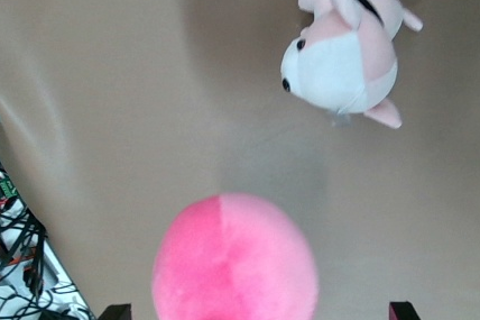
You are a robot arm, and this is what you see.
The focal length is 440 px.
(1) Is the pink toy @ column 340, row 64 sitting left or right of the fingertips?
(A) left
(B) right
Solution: (B) right
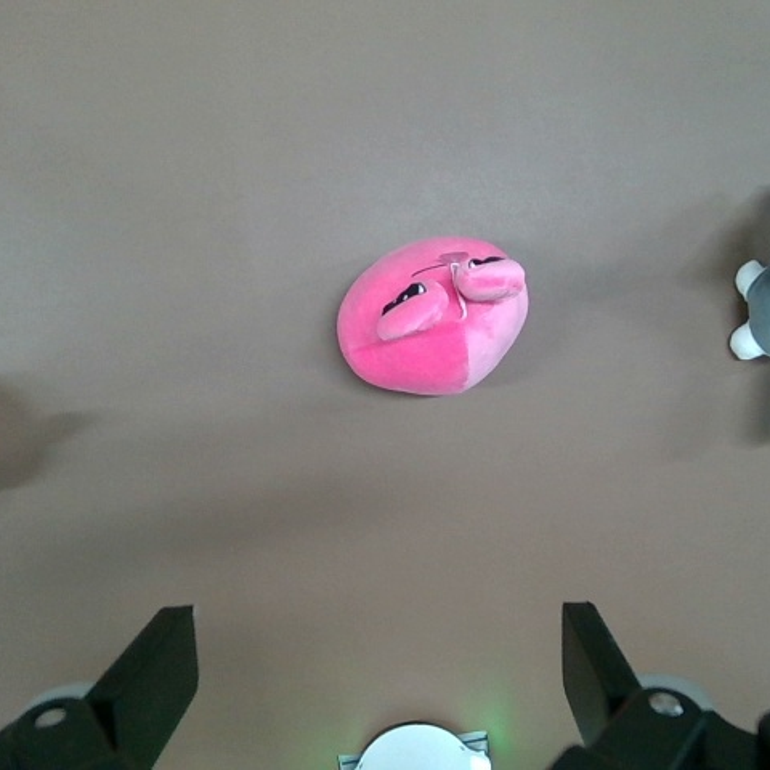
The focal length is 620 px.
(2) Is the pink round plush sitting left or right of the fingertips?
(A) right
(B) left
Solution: (A) right
